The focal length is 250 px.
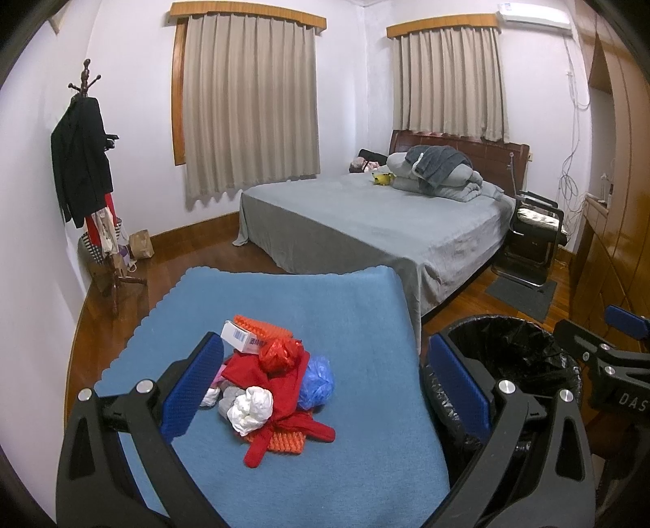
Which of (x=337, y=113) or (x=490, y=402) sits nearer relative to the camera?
(x=490, y=402)

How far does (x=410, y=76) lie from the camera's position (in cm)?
235.5

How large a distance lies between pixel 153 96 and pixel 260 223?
5.629ft

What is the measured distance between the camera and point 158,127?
1.67m

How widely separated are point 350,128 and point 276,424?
357.1 cm

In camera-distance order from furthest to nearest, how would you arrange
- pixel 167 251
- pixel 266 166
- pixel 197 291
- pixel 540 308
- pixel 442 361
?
pixel 266 166
pixel 167 251
pixel 540 308
pixel 197 291
pixel 442 361

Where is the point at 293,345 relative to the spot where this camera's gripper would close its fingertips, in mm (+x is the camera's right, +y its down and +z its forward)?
(-46, 74, 199)

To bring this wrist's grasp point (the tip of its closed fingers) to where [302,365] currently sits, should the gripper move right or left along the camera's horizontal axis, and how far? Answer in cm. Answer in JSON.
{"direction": "left", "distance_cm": 3.4}

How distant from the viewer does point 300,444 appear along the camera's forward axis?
0.25 m

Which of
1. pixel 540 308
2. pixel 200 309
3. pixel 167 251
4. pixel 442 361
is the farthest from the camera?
pixel 167 251

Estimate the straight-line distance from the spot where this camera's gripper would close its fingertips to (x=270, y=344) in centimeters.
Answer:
23.0

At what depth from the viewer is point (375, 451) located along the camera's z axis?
0.25m

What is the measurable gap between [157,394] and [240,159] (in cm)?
264.3

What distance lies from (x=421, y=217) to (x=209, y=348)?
1.31 meters

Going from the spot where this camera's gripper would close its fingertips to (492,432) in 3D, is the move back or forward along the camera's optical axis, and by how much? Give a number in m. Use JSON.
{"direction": "back", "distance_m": 0.083}

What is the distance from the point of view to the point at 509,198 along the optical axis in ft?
6.14

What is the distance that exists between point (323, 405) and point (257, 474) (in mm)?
144

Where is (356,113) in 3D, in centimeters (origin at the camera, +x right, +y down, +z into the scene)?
(42.4, -216.7, 306.9)

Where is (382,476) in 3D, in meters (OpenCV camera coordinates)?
(0.068, 0.258, 0.219)

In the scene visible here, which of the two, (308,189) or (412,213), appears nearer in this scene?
(412,213)

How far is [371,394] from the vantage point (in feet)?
1.10

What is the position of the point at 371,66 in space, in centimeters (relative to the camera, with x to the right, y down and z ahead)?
(65.3, -290.4, 273.9)

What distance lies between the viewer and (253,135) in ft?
7.47

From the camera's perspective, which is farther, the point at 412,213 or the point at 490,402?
the point at 412,213

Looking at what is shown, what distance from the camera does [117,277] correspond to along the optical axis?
1.32 metres

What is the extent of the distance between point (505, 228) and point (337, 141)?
2349mm

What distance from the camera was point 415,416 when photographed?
0.29 metres
